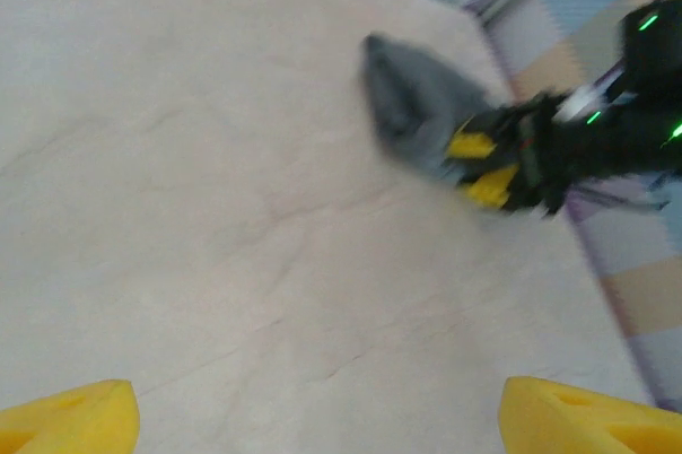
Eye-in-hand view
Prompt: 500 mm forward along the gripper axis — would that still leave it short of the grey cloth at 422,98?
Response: No.

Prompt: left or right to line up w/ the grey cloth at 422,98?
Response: right

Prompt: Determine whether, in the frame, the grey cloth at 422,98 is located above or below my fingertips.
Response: Above.

